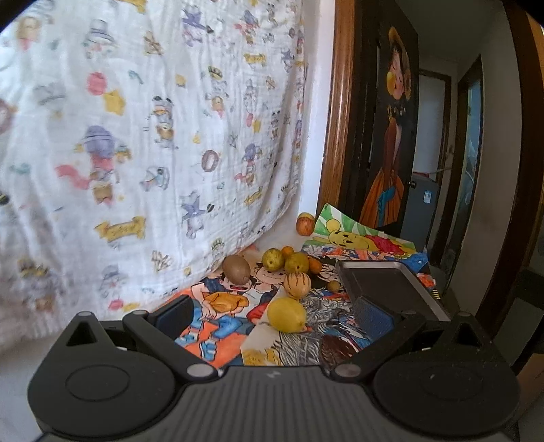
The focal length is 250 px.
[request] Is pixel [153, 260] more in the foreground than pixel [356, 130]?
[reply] yes
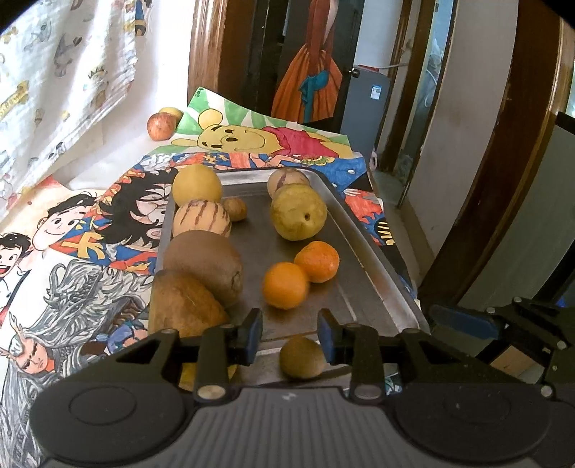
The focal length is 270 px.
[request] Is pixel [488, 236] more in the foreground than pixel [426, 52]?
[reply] yes
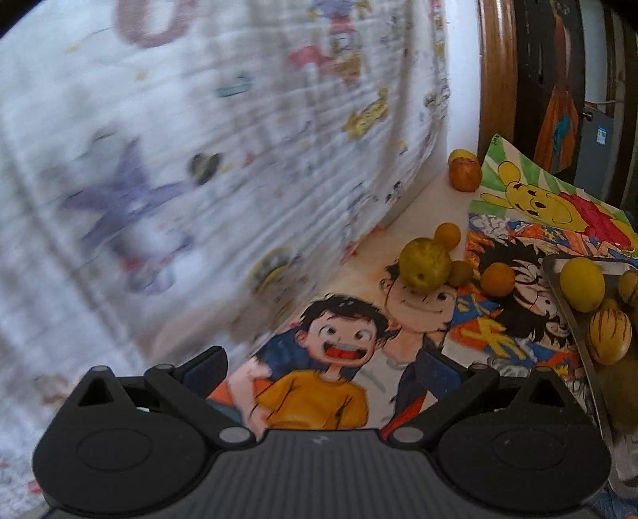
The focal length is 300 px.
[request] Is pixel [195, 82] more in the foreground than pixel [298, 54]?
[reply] yes
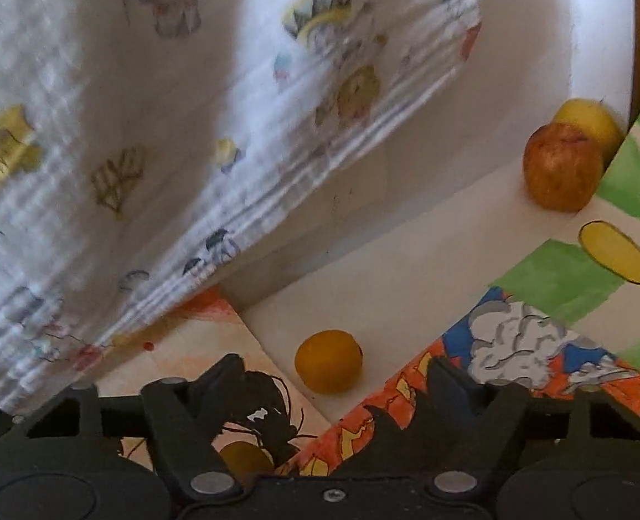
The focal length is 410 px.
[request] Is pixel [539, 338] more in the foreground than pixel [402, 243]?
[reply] yes
